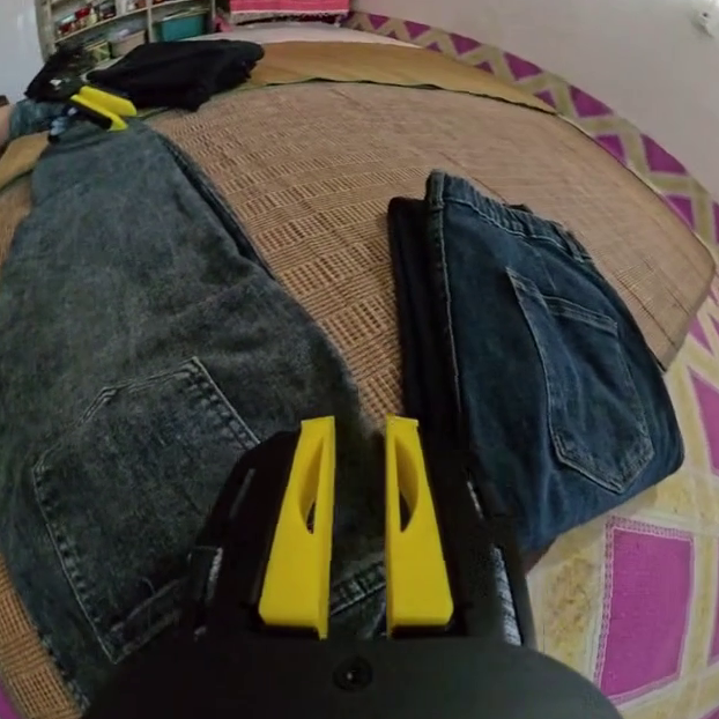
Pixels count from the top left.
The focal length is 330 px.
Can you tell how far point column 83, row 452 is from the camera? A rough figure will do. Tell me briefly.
Looks like 154 millimeters.
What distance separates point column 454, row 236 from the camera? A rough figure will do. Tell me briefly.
Maybe 261 millimeters.
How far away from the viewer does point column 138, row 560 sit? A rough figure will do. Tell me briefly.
124 millimeters.
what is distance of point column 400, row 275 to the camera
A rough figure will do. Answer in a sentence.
Point column 400, row 275 sits about 282 millimeters away.
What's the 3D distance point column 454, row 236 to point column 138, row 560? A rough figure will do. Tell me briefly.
approx 311 millimeters
